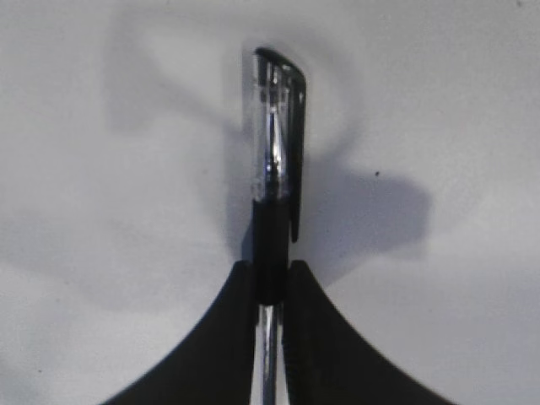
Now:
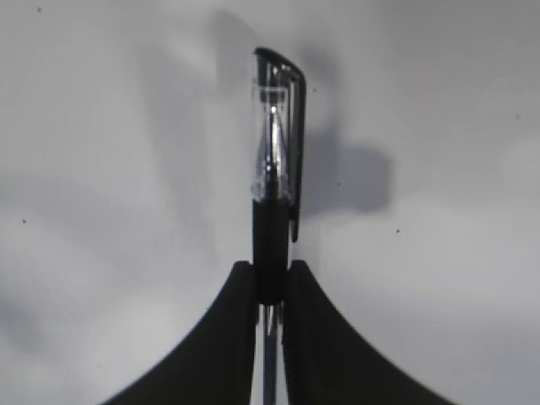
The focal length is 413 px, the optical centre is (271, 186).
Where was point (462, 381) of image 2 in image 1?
[472, 344]
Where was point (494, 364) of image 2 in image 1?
[507, 320]
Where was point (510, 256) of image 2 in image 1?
[521, 190]
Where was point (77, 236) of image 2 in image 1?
out of view
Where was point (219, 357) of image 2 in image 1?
on the gripper
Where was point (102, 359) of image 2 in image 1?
[50, 363]
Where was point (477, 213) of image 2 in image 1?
[476, 141]
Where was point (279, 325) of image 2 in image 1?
moved
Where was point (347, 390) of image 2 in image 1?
on the gripper
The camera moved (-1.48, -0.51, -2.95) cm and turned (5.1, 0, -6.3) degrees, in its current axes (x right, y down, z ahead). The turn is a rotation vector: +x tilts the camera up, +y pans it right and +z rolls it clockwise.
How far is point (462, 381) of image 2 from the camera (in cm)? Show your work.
Match in image 1: (472, 344)
Lens distortion: small
Without the rotation = (472, 344) rotated by (-5.1, 0, 6.3) degrees = (459, 410)
Shift in y = 410 - 381 = 29 px
Pixels from centre = 410 - 186 = 224 px
Depth = (focal length × move down - pixels from centre × move ahead) / shift = (413 × (-0.51) - 224 × (-2.95)) / 29 = (-210.63 - (-660.8)) / 29 = 450.17 / 29 = 15.5 cm
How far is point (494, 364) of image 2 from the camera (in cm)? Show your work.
Match in image 1: (507, 320)
Lens distortion: small
Without the rotation = (507, 320) rotated by (-5.1, 0, 6.3) degrees = (497, 388)
Shift in y = 388 - 364 = 24 px
Pixels from centre = 388 - 186 = 202 px
Depth = (focal length × move down - pixels from centre × move ahead) / shift = (413 × (-0.51) - 202 × (-2.95)) / 24 = (-210.63 - (-595.9)) / 24 = 385.27 / 24 = 16.1 cm
